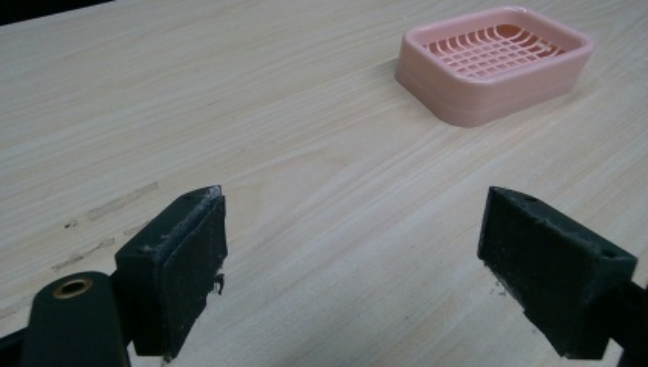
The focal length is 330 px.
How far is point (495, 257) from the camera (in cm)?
9.0
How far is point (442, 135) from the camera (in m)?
0.220
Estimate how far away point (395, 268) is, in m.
0.161
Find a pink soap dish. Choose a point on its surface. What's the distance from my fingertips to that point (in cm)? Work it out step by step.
Where the fingertips would meet: pixel (352, 205), depth ~ 11.4 cm
Pink soap dish: pixel (489, 61), depth ~ 25.6 cm
Ahead = object depth - fingertip depth = 25.6 - 11.4 = 14.2 cm
Right of the fingertips ~ 11.9 cm
Down from the fingertips ~ -10.2 cm
Straight-line distance = sqrt(ahead**2 + right**2 + down**2) = sqrt(14.2**2 + 11.9**2 + (-10.2)**2) = 21.1 cm
